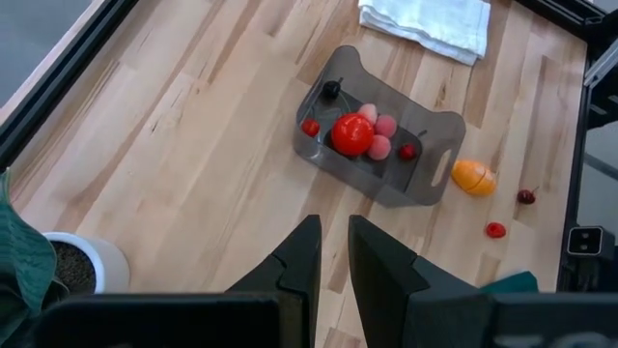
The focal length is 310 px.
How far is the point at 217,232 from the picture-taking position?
37.5cm

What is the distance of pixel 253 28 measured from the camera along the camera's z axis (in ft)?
1.491

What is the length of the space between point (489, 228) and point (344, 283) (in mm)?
236

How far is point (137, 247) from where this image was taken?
351 millimetres

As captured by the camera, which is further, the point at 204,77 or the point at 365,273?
the point at 204,77

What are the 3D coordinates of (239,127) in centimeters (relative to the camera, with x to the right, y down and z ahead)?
(-9.4, -6.6, 41.4)

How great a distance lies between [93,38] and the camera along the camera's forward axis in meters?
0.385

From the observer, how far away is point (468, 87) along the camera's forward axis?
524 millimetres

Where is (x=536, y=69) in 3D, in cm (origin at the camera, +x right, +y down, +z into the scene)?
(41.7, -20.0, 57.3)

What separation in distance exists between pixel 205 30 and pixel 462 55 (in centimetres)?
41.5

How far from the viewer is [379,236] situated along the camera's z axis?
87 mm

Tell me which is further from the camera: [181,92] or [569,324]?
[181,92]

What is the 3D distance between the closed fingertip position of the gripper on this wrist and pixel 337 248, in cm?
30.5

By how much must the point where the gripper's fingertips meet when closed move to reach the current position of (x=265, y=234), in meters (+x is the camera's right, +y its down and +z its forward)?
(-0.067, 0.052, 0.278)

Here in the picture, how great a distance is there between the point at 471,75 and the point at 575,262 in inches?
13.11

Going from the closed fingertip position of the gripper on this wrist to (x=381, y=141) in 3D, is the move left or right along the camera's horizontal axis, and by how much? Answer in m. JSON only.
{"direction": "right", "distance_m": 0.086}

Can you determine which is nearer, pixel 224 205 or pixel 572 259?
pixel 224 205

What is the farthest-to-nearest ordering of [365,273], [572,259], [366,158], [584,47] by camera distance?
[584,47]
[572,259]
[366,158]
[365,273]

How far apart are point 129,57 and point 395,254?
1.471 feet

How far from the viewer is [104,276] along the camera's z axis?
0.906ft

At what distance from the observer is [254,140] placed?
0.414 m

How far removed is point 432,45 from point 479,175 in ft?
0.757

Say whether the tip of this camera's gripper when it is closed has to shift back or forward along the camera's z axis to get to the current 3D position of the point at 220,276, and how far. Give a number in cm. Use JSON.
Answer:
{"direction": "forward", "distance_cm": 25.5}

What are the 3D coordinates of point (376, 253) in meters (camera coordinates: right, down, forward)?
(0.016, 0.019, 0.076)

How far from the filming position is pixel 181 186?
0.378 m

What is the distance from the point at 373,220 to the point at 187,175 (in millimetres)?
247

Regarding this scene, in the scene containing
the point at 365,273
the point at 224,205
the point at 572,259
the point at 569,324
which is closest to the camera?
the point at 569,324
